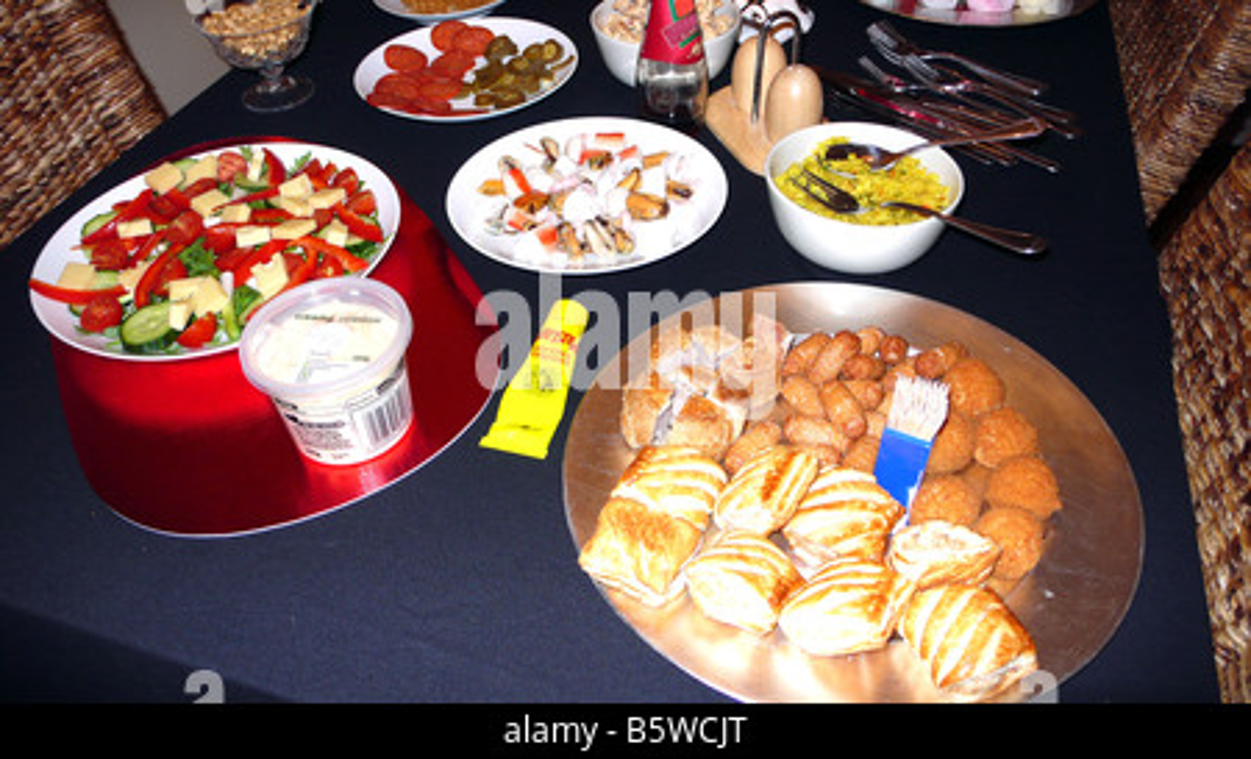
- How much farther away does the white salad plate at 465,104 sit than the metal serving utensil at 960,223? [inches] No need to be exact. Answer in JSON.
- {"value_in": 10}
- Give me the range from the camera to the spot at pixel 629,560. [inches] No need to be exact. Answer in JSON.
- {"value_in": 22}
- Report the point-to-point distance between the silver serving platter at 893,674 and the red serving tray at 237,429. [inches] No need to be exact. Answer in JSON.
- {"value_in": 17}
